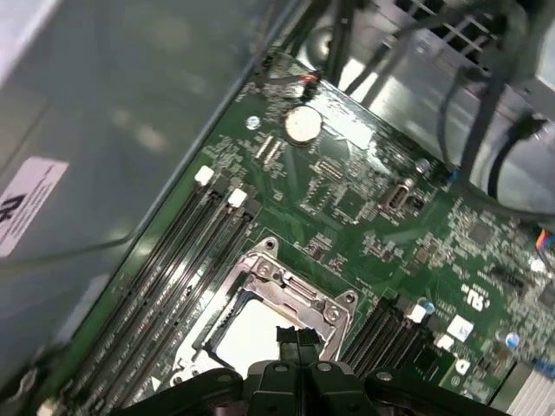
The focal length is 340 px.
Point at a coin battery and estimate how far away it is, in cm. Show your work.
Location: (303, 124)
Opposite edges: (284, 124), (321, 124)
Apparent span = 321 - 284 = 37 px
Physical span: about 2.0 cm
Distance = focal length * physical span / apparent span = 340 * 2.0 / 37 = 18.4 cm
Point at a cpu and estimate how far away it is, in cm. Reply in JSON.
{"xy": [252, 333], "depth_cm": 19.0}
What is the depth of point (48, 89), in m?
0.067
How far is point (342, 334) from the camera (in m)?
0.198
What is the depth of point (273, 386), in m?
0.089
